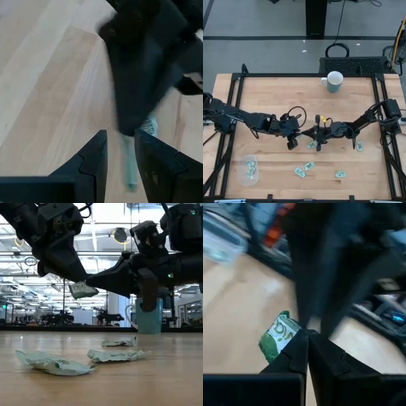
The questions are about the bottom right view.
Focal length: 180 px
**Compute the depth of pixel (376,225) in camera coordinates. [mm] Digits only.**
140

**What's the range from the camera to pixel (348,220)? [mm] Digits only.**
116

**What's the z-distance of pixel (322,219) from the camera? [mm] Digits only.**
109

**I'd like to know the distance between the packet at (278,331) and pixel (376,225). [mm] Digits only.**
106

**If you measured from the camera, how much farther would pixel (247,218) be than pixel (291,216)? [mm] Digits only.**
306

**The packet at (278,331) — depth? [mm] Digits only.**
113

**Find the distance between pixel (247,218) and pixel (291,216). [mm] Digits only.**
365

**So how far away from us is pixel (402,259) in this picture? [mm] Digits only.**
147

